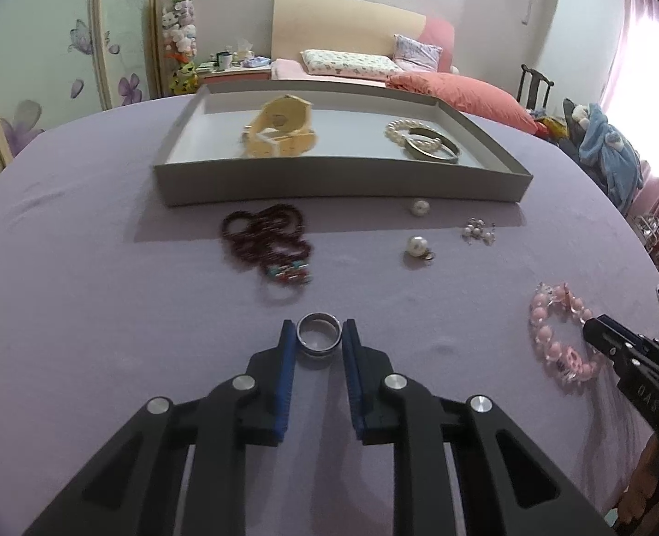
Compare the depth of the point at column 471, row 155 and the point at column 505, row 449; which is closer to the camera?
A: the point at column 505, row 449
B: the point at column 471, row 155
A: the point at column 505, row 449
What's the distance to the point at column 168, row 51 from the camera position?
A: 2690 millimeters
B: 5705 millimeters
C: 12100 millimeters
D: 1268 millimeters
D: 1268 millimeters
Which of these two is further from the camera: the point at column 162, row 85, the point at column 244, row 365?
A: the point at column 244, row 365
B: the point at column 162, row 85
B: the point at column 162, row 85
Tell me the distance from the viewpoint to the point at column 466, row 231.
A: 270 millimeters
B: 193 millimeters
C: 137 millimeters
B: 193 millimeters
What distance is the point at column 286, row 183 from the camera at?
A: 68 millimeters
B: 111 millimeters
C: 181 millimeters
D: 41 millimeters
C: 181 millimeters
